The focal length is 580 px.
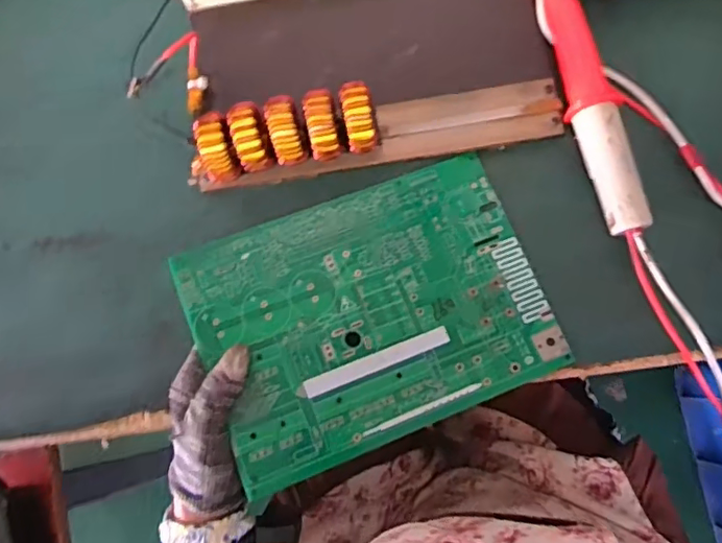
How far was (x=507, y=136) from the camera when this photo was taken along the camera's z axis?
470 mm

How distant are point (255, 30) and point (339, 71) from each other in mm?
84

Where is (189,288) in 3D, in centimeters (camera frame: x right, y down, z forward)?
(-12.5, 1.3, 42.5)

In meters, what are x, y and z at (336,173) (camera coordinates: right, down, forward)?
(-0.020, -0.080, 0.477)

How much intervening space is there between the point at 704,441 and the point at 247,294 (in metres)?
0.926

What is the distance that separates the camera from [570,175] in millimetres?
459

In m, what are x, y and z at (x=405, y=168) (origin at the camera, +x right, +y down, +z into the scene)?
(0.037, -0.085, 0.482)

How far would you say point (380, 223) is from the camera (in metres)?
0.452

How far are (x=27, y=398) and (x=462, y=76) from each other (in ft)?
1.427

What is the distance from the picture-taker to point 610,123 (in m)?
0.437

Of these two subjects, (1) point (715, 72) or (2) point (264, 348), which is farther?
(1) point (715, 72)

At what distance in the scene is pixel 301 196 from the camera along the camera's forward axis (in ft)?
1.586

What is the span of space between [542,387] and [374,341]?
0.214 metres

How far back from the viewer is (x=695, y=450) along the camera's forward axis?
102.7cm

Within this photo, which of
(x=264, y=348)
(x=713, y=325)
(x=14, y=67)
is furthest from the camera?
(x=14, y=67)

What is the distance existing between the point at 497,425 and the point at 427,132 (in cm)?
28.9

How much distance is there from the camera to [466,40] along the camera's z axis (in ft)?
1.599

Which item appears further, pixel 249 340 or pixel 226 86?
pixel 226 86

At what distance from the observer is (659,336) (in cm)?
43.1

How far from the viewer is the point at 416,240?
45.1 cm

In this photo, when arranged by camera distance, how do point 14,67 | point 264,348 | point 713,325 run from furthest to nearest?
1. point 14,67
2. point 713,325
3. point 264,348

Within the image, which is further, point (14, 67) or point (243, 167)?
point (14, 67)

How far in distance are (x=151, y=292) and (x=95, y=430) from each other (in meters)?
0.116
